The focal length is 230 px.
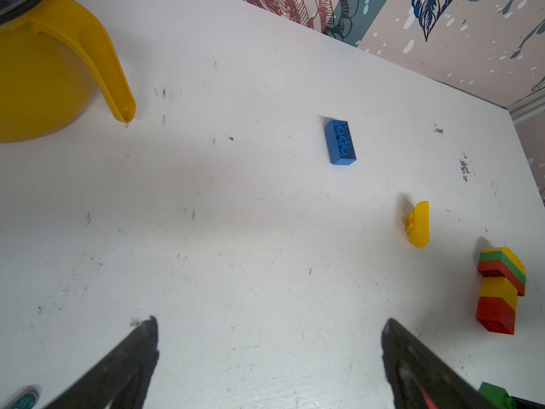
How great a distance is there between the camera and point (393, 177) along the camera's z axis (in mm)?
403

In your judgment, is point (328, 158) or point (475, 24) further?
point (475, 24)

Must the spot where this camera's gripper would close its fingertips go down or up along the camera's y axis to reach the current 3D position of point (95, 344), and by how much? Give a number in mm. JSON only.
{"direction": "down", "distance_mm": 66}

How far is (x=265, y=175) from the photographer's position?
1.013 ft

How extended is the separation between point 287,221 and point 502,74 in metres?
0.71

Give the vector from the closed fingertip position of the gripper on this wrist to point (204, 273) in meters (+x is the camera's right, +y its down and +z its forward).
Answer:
(-0.072, 0.021, 0.152)

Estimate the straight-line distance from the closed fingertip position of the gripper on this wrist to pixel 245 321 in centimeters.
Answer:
17.2

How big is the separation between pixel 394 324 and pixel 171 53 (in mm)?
369

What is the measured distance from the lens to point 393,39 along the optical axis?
1.617ft

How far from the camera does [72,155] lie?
230mm

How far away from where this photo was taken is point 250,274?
266 mm

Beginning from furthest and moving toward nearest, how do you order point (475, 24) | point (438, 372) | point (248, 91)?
point (475, 24) → point (248, 91) → point (438, 372)

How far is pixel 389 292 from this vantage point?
13.09 inches

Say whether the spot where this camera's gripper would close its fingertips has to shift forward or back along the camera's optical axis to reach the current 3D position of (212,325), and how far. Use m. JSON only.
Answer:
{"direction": "forward", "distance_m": 0.141}

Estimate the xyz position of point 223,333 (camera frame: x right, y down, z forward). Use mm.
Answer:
(-51, 125, 240)

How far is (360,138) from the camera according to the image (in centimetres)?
40.1

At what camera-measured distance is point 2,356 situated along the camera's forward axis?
177mm

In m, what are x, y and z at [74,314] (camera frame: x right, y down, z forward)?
(-0.174, 0.090, 0.200)

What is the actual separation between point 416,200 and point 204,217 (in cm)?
36.2

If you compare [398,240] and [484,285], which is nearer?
[398,240]

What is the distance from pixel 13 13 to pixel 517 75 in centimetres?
92.8

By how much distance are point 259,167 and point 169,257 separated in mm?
151

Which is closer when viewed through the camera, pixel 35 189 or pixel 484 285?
pixel 35 189

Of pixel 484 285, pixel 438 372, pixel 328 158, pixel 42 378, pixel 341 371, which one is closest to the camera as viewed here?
pixel 438 372

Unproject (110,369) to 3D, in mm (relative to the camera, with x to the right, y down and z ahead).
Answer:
(-48, 46, 68)

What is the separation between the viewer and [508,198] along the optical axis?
527 mm

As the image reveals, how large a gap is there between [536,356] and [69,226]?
72.0 cm
